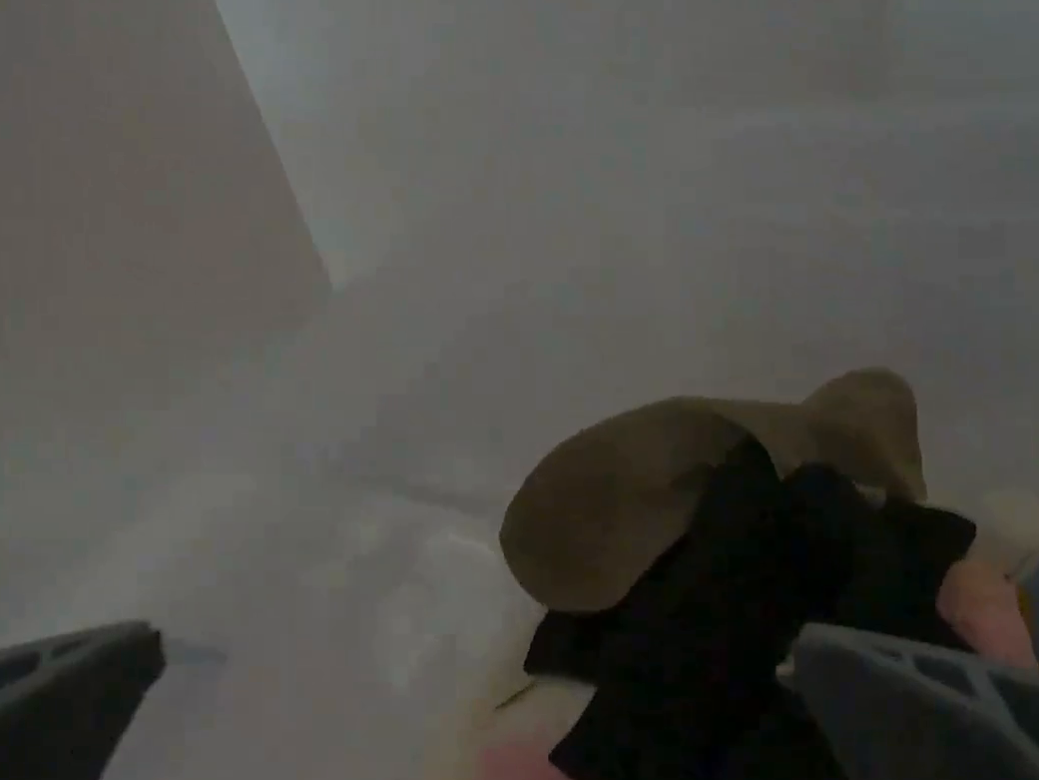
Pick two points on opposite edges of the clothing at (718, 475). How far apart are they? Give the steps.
Real span ≈ 17.5 cm
Opposite edges: (502, 549), (915, 409)
Span in pixels = sqrt((915 - 502)^2 + (549 - 409)^2) = 436 px
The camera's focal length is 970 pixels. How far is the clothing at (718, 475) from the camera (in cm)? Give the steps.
Distance from the camera = focal length * real span / span in pixels = 970 * 17.5 / 436 = 38.9 cm
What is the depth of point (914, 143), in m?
0.513
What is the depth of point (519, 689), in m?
0.403
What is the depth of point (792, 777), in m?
0.267
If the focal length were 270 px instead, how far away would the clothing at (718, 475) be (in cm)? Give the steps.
Distance from the camera = focal length * real span / span in pixels = 270 * 17.5 / 436 = 10.8 cm
